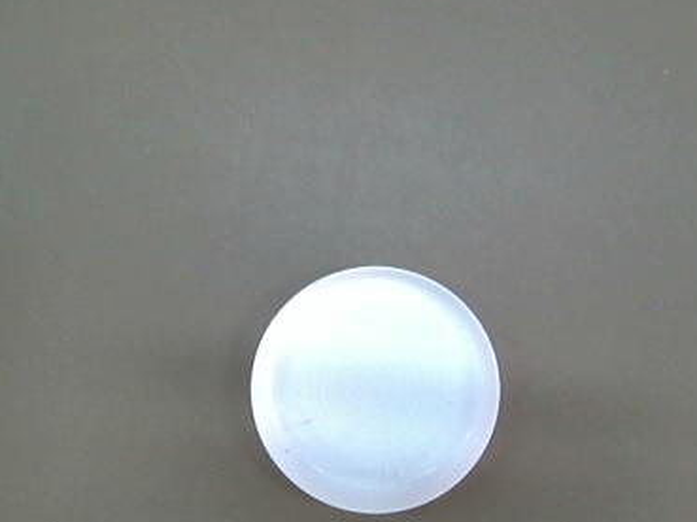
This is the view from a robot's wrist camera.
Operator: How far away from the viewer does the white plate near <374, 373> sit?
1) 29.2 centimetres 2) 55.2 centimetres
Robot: 2
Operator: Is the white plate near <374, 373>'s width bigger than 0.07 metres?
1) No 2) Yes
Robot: 2
